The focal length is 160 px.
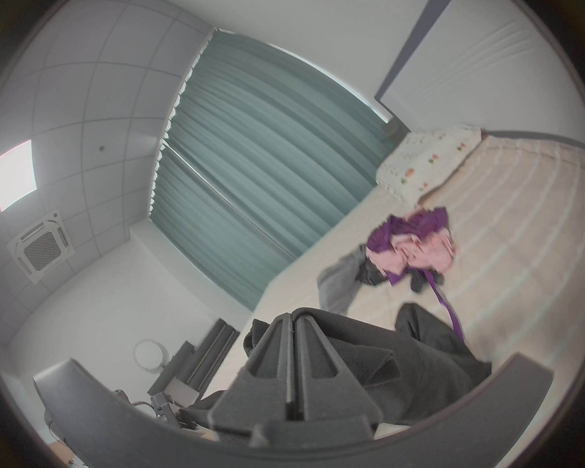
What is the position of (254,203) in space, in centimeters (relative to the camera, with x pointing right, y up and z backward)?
(-44.1, 35.1, -182.2)

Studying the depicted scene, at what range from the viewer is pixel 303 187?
1599 millimetres

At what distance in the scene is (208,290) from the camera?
8.395 ft

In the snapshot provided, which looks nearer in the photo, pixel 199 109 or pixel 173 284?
pixel 199 109

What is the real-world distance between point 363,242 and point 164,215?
3.13m

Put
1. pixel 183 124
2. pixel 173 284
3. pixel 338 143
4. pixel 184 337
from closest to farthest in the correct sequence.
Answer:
pixel 338 143 < pixel 183 124 < pixel 184 337 < pixel 173 284

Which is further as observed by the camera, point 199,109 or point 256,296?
point 256,296

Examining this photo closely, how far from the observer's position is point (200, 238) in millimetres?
2333

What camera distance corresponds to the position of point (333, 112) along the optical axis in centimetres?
122.1

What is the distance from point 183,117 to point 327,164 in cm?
191.6

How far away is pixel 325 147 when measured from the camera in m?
1.38

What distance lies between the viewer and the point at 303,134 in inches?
53.87

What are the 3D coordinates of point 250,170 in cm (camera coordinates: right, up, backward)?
(-45.4, 69.2, -165.3)

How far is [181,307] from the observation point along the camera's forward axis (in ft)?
7.67

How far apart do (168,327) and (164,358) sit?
1.660 ft

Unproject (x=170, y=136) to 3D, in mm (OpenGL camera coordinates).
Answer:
(-1704, 1368, -1686)

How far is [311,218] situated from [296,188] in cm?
36.1

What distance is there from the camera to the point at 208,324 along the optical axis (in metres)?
2.44

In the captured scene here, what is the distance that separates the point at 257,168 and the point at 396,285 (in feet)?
5.34

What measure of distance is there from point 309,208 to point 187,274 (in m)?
2.39

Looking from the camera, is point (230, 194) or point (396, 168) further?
point (230, 194)

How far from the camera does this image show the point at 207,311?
2.42 m

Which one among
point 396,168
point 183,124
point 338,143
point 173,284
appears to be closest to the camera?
point 396,168
